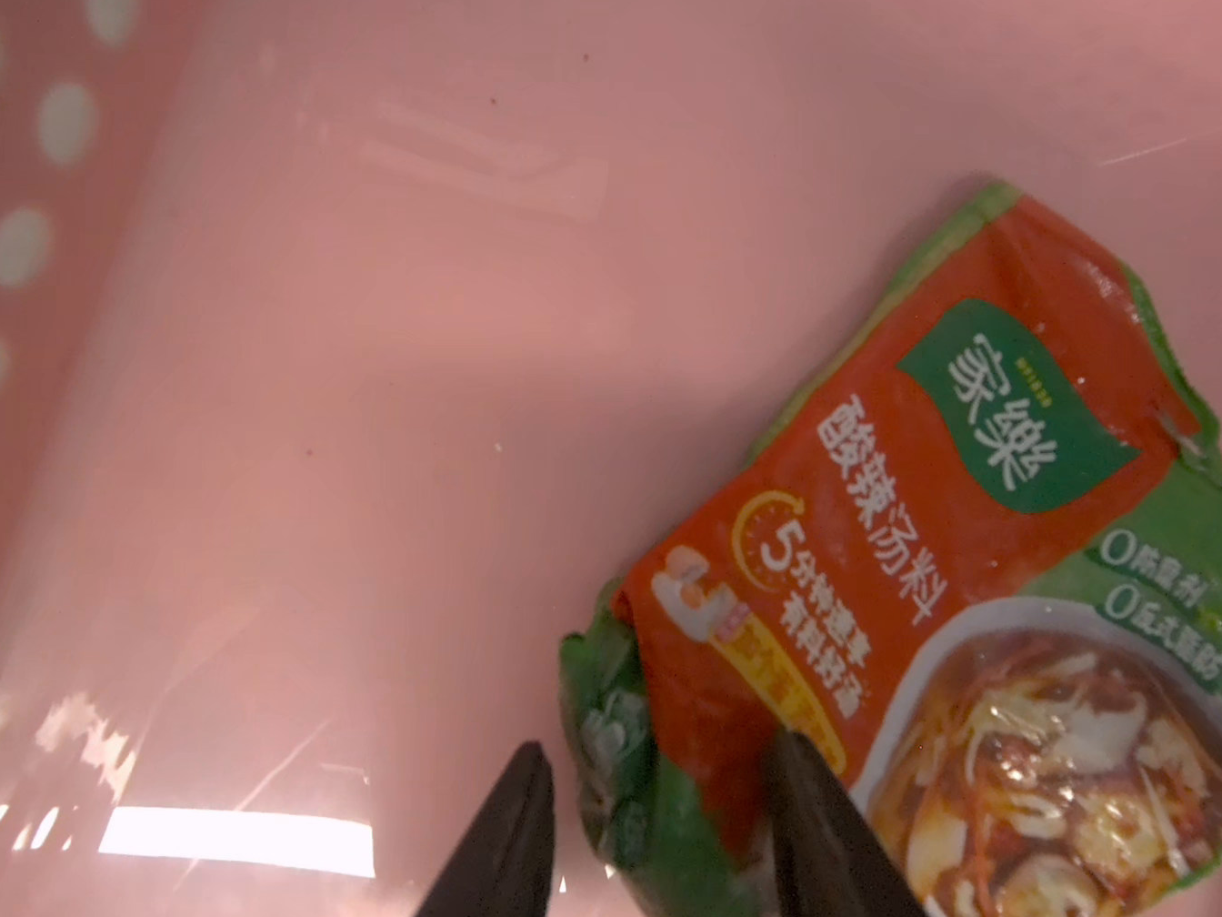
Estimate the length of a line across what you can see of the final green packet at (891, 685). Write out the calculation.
Real span ≈ 12.7 cm
Edges: (628, 882), (1221, 439)
Apparent span = √((1221 − 628)² + (882 − 439)²) = 740 px
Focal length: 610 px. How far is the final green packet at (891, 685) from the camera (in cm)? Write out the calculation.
Distance from the camera = focal length × real span / apparent span = 610 × 12.7 / 740 = 10.5 cm
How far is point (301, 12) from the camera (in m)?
0.096
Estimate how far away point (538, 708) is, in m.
0.104
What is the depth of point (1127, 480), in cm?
11.0
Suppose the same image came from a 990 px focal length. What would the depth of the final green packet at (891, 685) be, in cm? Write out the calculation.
Distance from the camera = focal length × real span / apparent span = 990 × 12.7 / 740 = 17.0 cm
